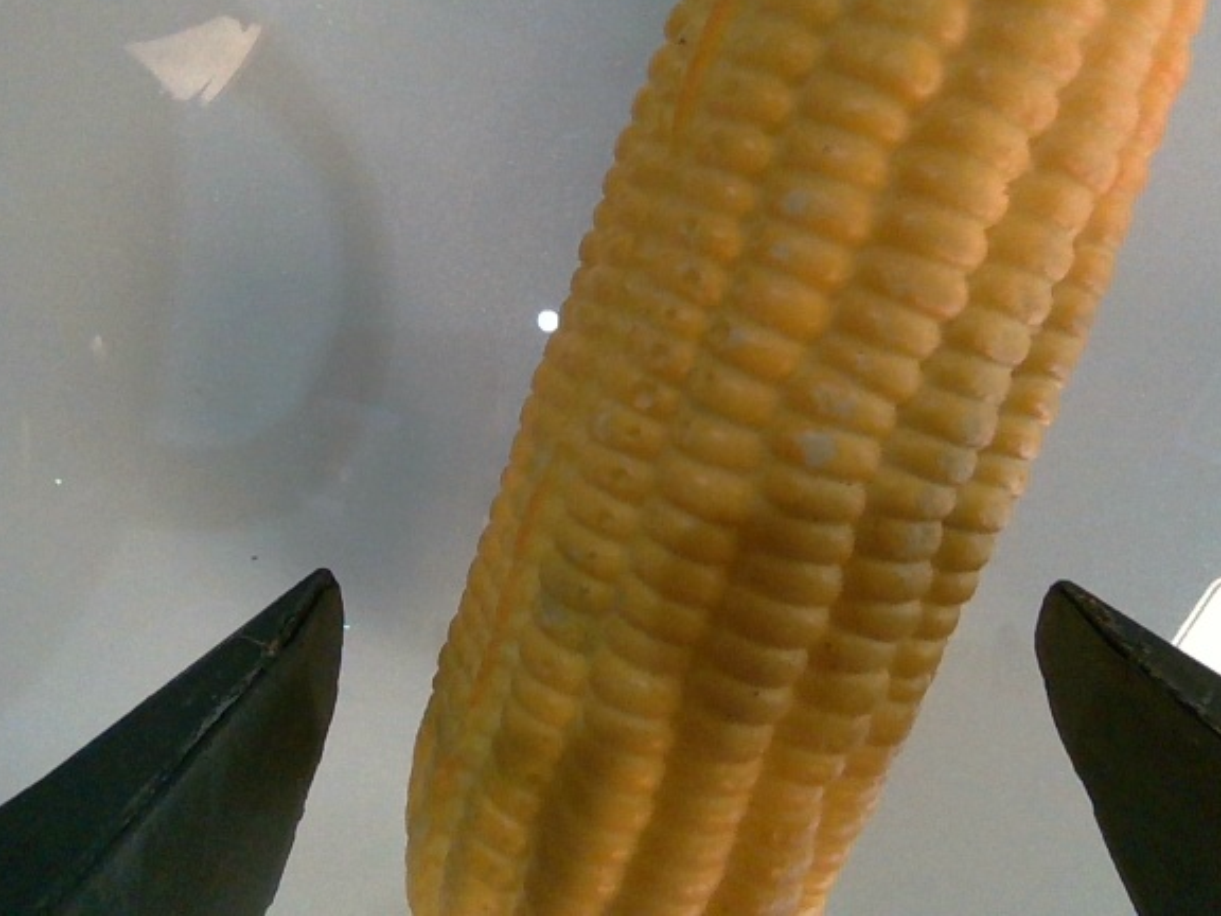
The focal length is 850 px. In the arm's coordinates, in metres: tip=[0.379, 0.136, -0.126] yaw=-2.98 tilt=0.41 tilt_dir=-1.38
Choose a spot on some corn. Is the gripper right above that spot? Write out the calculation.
Corn: pixel (789, 431)
Going straight down, the gripper lands at: (685, 606)
Offset right in the picture ≈ 0.005 m
Offset up in the picture ≈ 0.026 m
Picture right, in the arm's axes = (cos(yaw), sin(yaw)) = (cos(-2.98), sin(-2.98)) = (-0.987, -0.161)
Picture up, in the arm's axes = (-sin(yaw), cos(yaw)) = (0.161, -0.987)
Move = offset right × picture right + offset up × picture up = 0.005 × (-0.987, -0.161) + 0.026 × (0.161, -0.987) = (-0.001, -0.026) m
Goal = tip + move = (0.379, 0.136) + (-0.001, -0.026) = (0.378, 0.110) m
Distance to move = √((-0.001)² + (-0.026)²) = 0.026 m
Lined up (within 0.02 m)? 0.026 ≥ 0.02, so no
